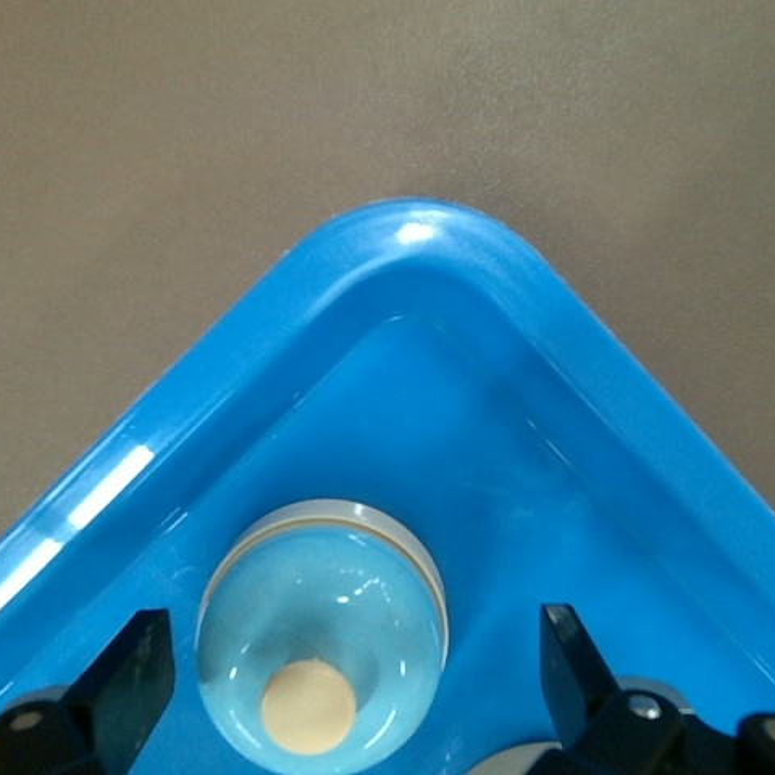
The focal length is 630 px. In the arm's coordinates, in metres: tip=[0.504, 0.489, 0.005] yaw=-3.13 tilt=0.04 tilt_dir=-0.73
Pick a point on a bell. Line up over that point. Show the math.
Bell: at (322, 630)
Going straight down, the gripper lands at: (356, 617)
Gap right in the picture ≈ -0.005 m
Gap up in the picture ≈ 0.010 m (measured parallel to the ground, though from here the point appears below the landing spot)
Picture right, in the arm's axes = (cos(yaw), sin(yaw)) = (cos(-3.13), sin(-3.13)) = (-1.000, -0.012)
Picture up, in the arm's axes = (-sin(yaw), cos(yaw)) = (0.012, -1.000)
Move = gap right * picture right + gap up * picture up = -0.005 * (-1.000, -0.012) + 0.010 * (0.012, -1.000) = (0.005, -0.010) m
Target = tip + move = (0.504, 0.489) + (0.005, -0.010) = (0.509, 0.479) m
Length of the move = sqrt(0.005^2 + (-0.010)^2) = 0.011 m
Already lined up (within 0.02 m)? 0.011 < 0.02, so yes
